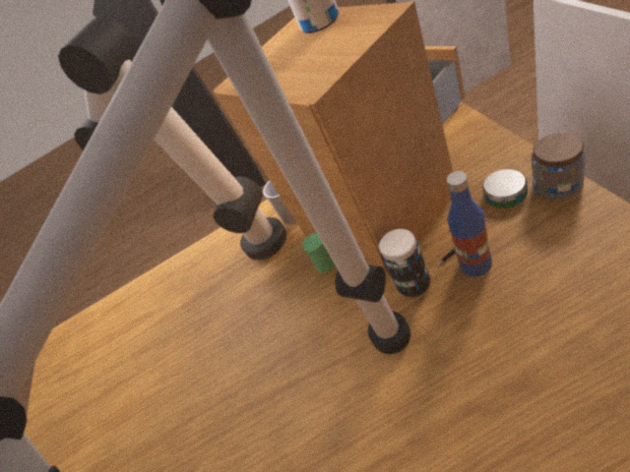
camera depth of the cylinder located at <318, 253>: 91.6 centimeters
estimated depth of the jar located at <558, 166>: 78.0 centimeters
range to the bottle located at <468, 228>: 71.5 centimeters
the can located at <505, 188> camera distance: 87.3 centimeters
